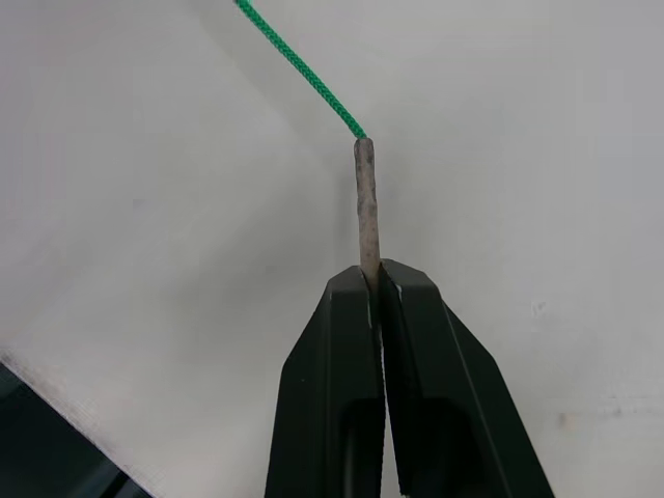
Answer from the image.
camera-to-point at (365, 183) distance (millimetres) = 98
depth to the point at (360, 359) (millimetres) = 62
the point at (442, 321) observed depth (millimetres) = 69
distance from camera to the point at (433, 330) (millimetres) = 68
the point at (286, 418) depth (from camera) (millimetres) = 60
